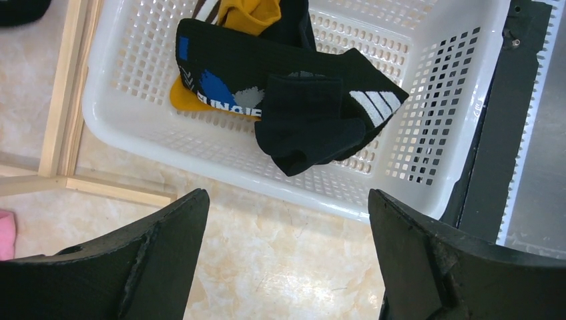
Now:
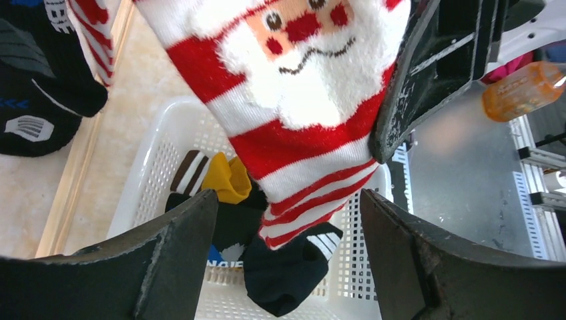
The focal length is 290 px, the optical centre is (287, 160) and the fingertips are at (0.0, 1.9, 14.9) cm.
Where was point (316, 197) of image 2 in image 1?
out of view
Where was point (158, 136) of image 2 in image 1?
out of view
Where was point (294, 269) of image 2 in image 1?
[318, 124]
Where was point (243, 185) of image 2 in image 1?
[270, 12]
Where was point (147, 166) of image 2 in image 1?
out of view
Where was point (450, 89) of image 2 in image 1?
out of view
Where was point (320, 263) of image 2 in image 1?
[356, 122]
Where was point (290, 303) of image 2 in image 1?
[302, 162]
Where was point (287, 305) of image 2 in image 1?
[298, 164]
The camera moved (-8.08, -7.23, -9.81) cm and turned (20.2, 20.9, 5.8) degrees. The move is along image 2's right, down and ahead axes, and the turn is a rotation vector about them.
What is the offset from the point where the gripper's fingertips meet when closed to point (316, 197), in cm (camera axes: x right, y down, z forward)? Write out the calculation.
In image 1: out of view, so can't triangulate
Depth by eye ≈ 13.0 cm
Right of the camera = (x - centre x) * depth / focal length = (316 - 287) * 13.0 / 290 = 1.3 cm
Down from the camera = (y - centre y) * depth / focal length = (197 - 160) * 13.0 / 290 = 1.7 cm
From the fingertips = (right, down, depth) - fingertips = (1.3, 1.7, 13.0) - (0.0, 1.9, 14.9) = (1.3, -0.2, -1.9) cm
Is that point where the fingertips would close? maybe
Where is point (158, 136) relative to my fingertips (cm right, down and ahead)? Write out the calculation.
In image 1: out of view, so can't triangulate
Depth by eye ≈ 34.9 cm
Right of the camera ≈ -15.7 cm
Down from the camera ≈ -2.9 cm
From the fingertips = (right, down, depth) - fingertips = (-15.7, -2.9, 34.9) - (0.0, 1.9, 14.9) = (-15.7, -4.8, 20.0) cm
Is that point where the fingertips would close? no
